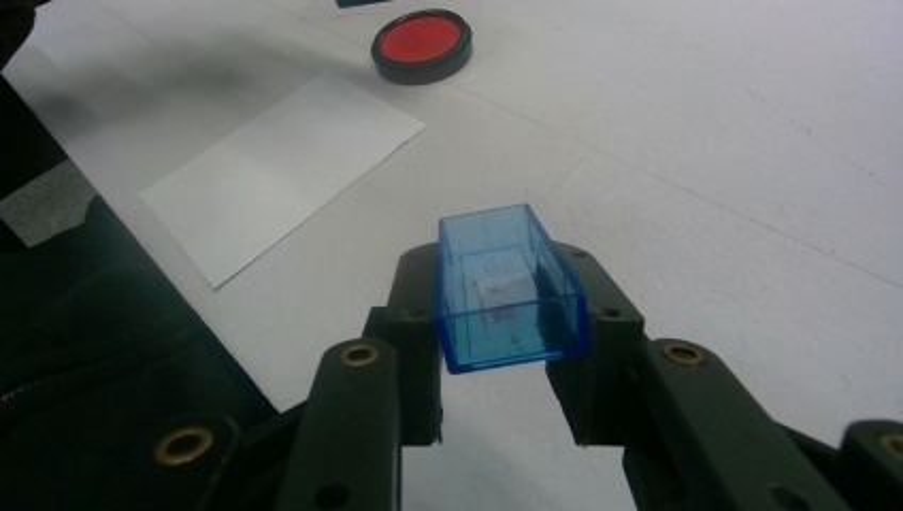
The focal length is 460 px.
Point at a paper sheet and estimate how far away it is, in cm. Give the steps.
Location: (245, 192)
Endpoints: (180, 240), (372, 95)
Span in pixels = sqrt((372 - 180)**2 + (240 - 95)**2) = 241 px
True span ~ 14.5 cm
Distance = focal length * true span / span in pixels = 460 * 14.5 / 241 = 27.7 cm
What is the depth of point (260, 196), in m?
0.265
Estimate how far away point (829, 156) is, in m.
0.224
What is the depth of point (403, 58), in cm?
30.1
